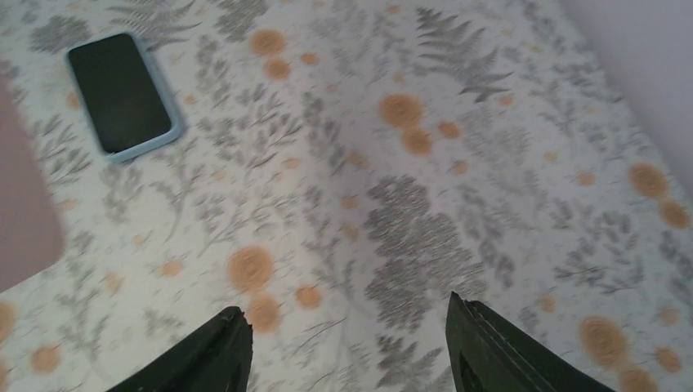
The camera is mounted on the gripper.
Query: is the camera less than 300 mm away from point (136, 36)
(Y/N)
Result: N
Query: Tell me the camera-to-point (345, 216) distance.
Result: I'd say 324 mm.
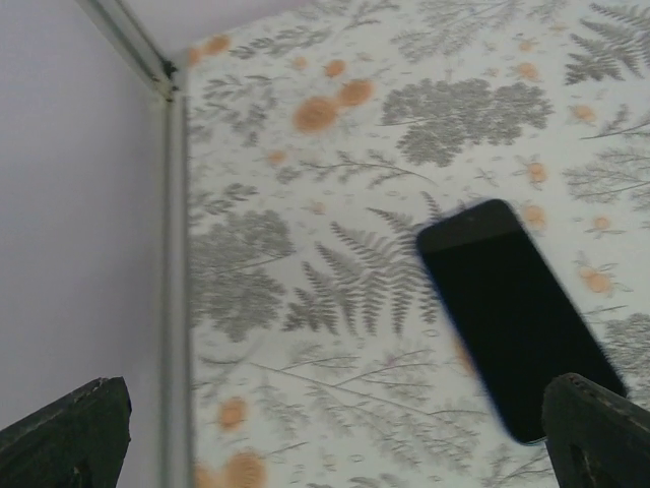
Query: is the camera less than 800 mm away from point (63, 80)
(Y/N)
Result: Y
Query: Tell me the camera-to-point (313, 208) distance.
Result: I'd say 347 mm.
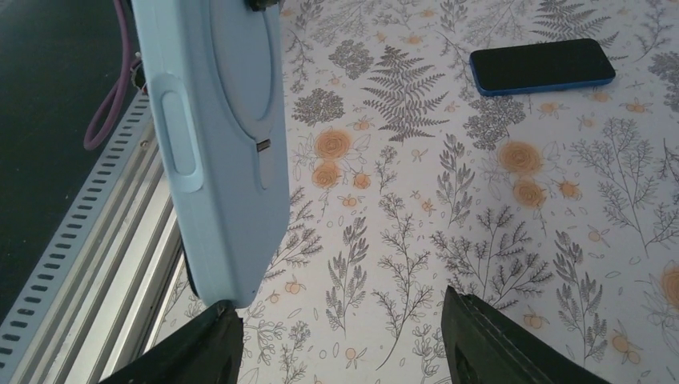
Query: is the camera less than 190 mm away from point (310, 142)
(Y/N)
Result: N
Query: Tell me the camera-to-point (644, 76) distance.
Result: I'd say 382 mm.
